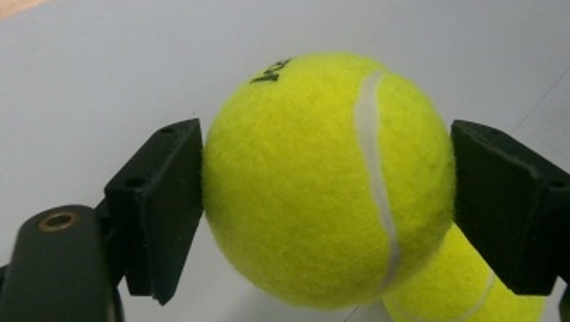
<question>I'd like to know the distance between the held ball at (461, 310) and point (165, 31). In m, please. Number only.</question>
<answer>0.251</answer>
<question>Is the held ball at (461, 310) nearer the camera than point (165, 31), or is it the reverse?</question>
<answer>held ball at (461, 310)</answer>
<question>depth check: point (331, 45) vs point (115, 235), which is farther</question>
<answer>point (331, 45)</answer>
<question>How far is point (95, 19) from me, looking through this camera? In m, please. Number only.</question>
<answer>0.271</answer>
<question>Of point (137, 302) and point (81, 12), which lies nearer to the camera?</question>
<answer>point (137, 302)</answer>
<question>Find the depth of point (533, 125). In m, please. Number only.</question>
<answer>0.253</answer>
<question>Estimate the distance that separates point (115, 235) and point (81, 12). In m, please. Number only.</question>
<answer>0.259</answer>
